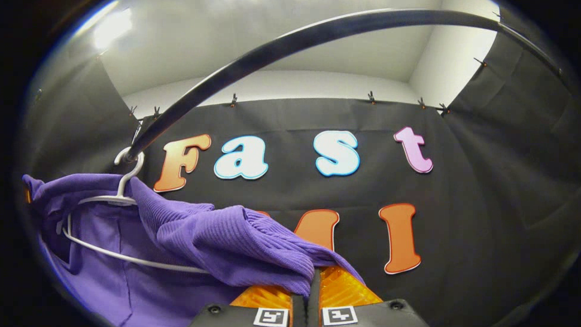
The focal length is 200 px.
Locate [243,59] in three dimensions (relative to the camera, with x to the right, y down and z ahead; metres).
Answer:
(-0.036, -0.087, 0.119)

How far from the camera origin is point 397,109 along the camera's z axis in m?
1.062

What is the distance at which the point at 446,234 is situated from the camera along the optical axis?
57.0 cm

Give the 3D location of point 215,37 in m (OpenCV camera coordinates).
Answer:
(-0.883, -1.629, 1.597)

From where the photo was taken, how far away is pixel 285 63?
2112 mm

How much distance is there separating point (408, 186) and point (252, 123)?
33.28 inches

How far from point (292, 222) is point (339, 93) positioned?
180.6 centimetres

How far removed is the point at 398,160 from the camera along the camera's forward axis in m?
0.807

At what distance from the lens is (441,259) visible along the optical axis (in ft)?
1.660

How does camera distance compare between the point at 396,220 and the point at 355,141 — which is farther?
the point at 355,141

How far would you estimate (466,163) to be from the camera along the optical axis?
0.770 meters

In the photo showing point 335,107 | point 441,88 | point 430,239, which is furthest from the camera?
point 441,88

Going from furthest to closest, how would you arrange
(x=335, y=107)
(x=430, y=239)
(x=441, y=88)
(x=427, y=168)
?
(x=441, y=88) → (x=335, y=107) → (x=427, y=168) → (x=430, y=239)

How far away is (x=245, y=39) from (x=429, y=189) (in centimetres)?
229.6

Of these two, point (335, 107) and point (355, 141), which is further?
point (335, 107)

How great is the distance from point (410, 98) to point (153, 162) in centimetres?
273.3

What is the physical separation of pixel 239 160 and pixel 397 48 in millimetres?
2481

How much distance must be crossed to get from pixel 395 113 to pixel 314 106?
0.513 meters

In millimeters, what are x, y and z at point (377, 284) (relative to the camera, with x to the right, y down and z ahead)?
(301, 482, 492)

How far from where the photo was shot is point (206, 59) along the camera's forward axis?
73.95 inches

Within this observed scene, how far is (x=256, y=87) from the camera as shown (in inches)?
80.53

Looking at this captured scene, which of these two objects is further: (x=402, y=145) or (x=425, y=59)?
(x=425, y=59)

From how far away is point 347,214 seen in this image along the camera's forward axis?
26.17 inches
